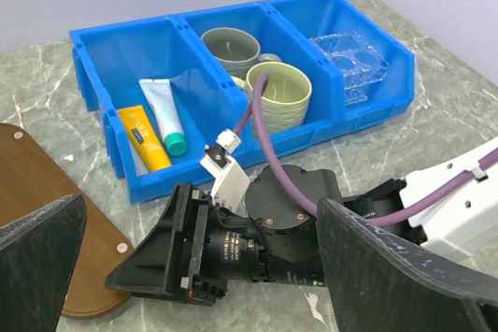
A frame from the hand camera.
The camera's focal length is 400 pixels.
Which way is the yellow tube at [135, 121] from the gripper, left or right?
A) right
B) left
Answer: B)
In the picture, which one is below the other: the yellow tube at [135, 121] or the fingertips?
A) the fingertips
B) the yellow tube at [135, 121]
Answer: A)
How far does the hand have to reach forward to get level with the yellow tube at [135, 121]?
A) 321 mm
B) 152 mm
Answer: A)
